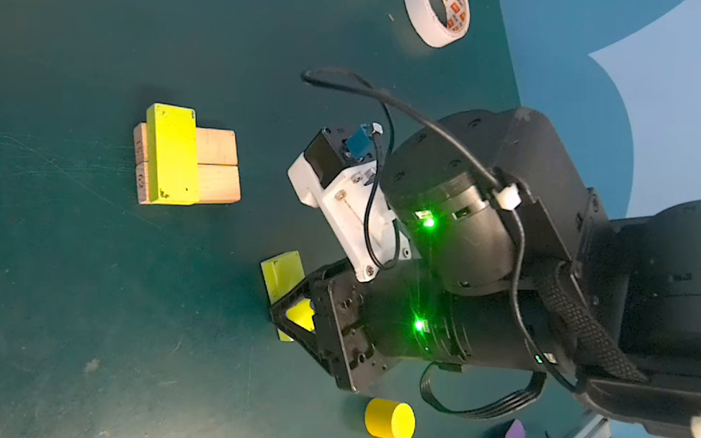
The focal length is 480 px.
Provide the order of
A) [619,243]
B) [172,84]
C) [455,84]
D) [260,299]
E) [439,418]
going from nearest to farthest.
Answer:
[619,243], [172,84], [260,299], [439,418], [455,84]

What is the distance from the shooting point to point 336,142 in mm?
304

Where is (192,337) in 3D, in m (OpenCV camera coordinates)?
(-0.111, 0.078, 0.325)

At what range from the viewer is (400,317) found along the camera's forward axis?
28.0cm

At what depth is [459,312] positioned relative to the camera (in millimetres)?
256

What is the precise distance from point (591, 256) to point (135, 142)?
26.7 centimetres

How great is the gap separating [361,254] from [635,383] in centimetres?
13.7

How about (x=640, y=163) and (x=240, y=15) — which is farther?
(x=640, y=163)

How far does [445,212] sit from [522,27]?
0.64m

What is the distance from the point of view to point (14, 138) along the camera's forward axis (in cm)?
25.4

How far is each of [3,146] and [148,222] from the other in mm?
98

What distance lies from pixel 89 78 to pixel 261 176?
14.8 cm

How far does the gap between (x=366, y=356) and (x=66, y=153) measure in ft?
0.72

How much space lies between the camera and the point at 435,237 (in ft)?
0.69

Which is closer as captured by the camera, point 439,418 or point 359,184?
point 359,184

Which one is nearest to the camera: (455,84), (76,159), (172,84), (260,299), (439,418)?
(76,159)

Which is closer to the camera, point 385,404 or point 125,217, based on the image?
point 125,217

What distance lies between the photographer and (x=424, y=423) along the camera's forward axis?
49.4 centimetres

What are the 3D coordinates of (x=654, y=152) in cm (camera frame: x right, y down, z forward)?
(37.2, -8.0, 69.0)

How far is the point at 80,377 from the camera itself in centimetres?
26.7

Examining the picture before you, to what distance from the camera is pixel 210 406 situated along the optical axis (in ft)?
1.08

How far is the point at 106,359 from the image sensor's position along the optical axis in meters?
0.28

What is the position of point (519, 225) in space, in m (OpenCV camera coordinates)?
(0.062, 0.002, 0.199)
